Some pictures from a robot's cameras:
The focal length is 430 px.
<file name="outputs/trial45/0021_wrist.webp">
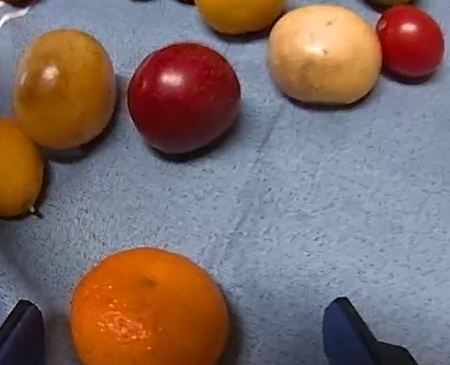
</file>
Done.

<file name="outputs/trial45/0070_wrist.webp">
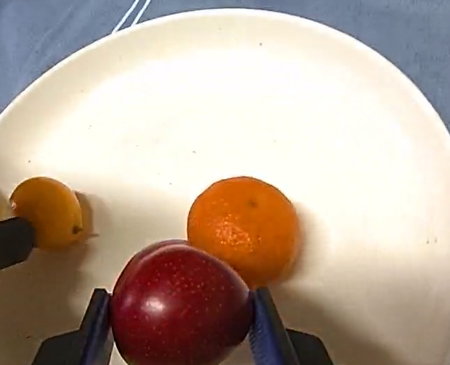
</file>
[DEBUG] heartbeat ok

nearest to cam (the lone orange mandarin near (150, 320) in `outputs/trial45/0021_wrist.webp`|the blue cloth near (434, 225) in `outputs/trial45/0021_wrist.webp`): lone orange mandarin
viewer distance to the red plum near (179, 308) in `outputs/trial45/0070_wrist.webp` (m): 0.100
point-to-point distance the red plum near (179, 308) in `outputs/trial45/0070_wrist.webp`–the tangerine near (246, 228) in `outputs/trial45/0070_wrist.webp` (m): 0.058
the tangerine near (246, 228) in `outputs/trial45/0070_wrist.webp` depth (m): 0.153
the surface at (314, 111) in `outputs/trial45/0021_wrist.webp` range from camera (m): 0.162
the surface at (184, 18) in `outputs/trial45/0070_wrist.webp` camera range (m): 0.236
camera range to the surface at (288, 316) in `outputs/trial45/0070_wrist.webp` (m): 0.166
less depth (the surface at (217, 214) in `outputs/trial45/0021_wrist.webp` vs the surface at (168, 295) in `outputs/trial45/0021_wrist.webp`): surface at (168, 295) in `outputs/trial45/0021_wrist.webp`
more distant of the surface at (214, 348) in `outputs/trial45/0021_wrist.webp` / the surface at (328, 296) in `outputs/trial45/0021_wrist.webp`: surface at (328, 296) in `outputs/trial45/0021_wrist.webp`
